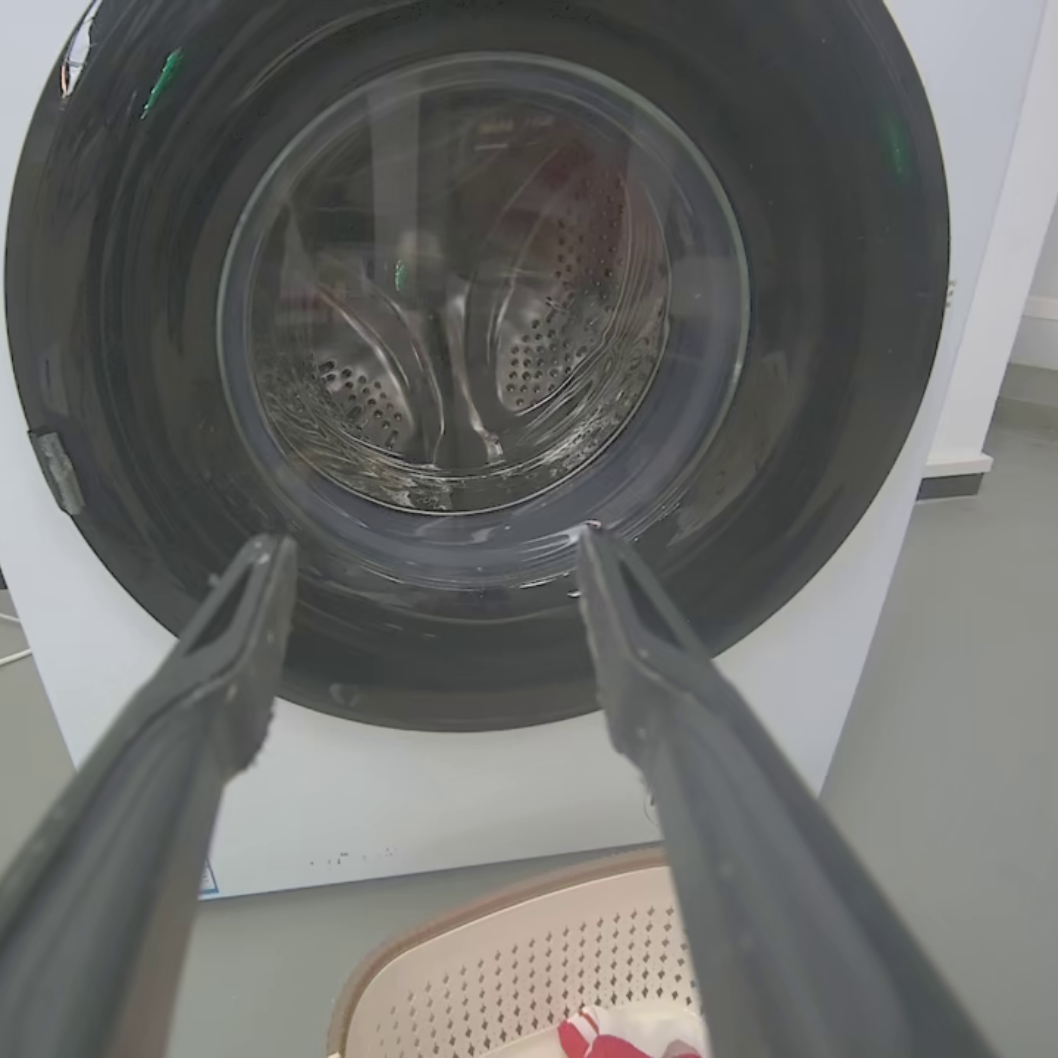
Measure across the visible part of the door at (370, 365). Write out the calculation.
Physical span ≈ 49.3 cm
Opposite edges: (13, 365), (930, 365)
Span in pixels = 930 − 13 = 917 px
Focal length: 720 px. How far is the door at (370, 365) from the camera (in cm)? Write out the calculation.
Distance = focal length × physical span / span in pixels = 720 × 49.3 / 917 = 38.7 cm
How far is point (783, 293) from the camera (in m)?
0.395
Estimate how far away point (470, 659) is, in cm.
47.9
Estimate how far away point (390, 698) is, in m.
0.479
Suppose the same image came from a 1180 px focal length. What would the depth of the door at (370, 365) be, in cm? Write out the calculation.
Distance = focal length × physical span / span in pixels = 1180 × 49.3 / 917 = 63.4 cm
